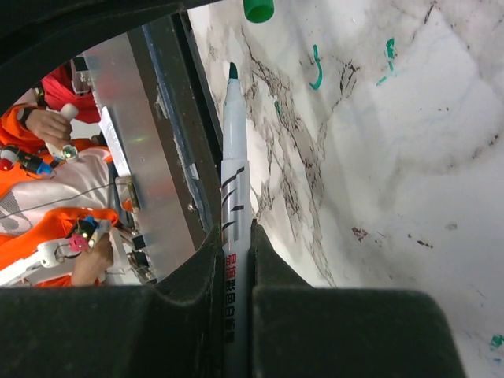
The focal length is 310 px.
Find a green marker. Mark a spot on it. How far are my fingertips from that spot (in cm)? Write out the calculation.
Where the fingertips would meet: pixel (241, 231), depth ≈ 14.9 cm
Green marker: pixel (260, 11), depth ≈ 11.0 cm
Forward = object depth - fingertip depth = 11.0 - 14.9 = -3.9 cm
Right of the fingertips ≈ 0.8 cm
Down from the fingertips ≈ -8.4 cm
Distance = √(forward² + right² + down²) = √((-3.9)² + 0.8² + (-8.4)²) = 9.3 cm
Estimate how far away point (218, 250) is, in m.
0.107
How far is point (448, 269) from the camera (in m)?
0.111
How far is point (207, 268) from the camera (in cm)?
9.0
